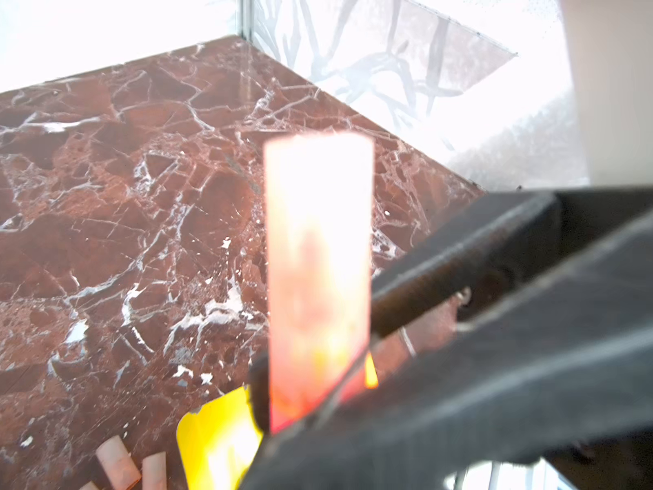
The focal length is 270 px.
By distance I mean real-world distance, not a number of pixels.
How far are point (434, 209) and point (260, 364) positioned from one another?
462mm

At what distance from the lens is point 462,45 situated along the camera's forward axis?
49.2 cm

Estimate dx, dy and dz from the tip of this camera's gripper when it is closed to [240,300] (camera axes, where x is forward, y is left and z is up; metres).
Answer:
(0.206, 0.092, -0.007)

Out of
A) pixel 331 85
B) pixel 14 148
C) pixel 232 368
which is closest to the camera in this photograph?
pixel 232 368

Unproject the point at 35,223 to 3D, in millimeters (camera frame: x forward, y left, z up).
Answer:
(290, 318, 21)

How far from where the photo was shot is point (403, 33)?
0.529 meters

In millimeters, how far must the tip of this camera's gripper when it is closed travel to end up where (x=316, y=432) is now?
66

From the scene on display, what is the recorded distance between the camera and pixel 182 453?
20.2 centimetres

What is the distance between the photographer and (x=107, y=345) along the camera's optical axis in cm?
24.7

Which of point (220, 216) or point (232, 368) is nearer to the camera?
point (232, 368)

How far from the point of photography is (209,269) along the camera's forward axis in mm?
311

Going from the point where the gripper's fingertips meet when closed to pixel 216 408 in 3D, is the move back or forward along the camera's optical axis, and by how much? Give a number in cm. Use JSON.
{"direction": "forward", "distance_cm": 13.1}

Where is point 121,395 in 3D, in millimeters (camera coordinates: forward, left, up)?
(231, 177, -120)

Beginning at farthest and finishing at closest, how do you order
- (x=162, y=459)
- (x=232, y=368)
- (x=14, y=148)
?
(x=14, y=148) → (x=232, y=368) → (x=162, y=459)

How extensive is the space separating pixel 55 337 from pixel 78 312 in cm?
2.5

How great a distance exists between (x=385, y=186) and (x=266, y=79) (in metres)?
0.337

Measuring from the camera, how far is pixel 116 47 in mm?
495

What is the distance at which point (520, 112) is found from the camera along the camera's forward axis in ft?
1.637

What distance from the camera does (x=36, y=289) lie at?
257 mm

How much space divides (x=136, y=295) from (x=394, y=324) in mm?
301

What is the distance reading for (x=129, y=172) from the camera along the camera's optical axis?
0.357 m

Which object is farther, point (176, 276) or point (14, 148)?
point (14, 148)

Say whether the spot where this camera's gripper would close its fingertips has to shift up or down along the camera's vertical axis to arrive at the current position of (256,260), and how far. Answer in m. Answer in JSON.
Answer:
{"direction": "up", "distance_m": 0.033}

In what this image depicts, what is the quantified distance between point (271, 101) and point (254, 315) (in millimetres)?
404

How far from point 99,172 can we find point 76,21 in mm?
291

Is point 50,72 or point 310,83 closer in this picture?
point 50,72

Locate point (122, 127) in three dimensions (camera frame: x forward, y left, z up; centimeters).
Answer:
(39.8, 30.4, 16.3)
